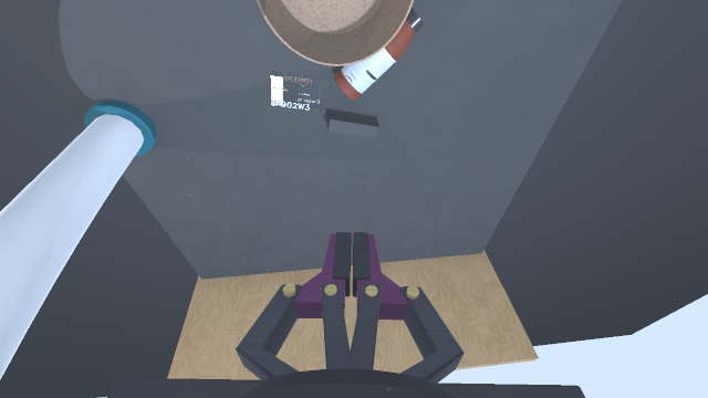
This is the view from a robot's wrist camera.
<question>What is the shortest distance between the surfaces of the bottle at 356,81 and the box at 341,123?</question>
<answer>1.4 inches.</answer>
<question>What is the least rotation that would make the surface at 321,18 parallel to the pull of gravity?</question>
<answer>90°.</answer>
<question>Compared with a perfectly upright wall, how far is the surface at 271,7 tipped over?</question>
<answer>4°.</answer>
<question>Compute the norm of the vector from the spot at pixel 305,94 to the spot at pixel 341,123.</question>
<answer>2.8 inches.</answer>
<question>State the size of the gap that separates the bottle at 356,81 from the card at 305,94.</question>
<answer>0.6 inches.</answer>
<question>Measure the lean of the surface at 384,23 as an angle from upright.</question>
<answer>5°.</answer>
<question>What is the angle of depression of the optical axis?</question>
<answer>44°.</answer>
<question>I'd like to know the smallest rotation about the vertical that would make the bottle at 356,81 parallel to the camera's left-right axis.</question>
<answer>43°.</answer>
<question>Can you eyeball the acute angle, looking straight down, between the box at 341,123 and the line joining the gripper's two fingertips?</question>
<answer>12°.</answer>
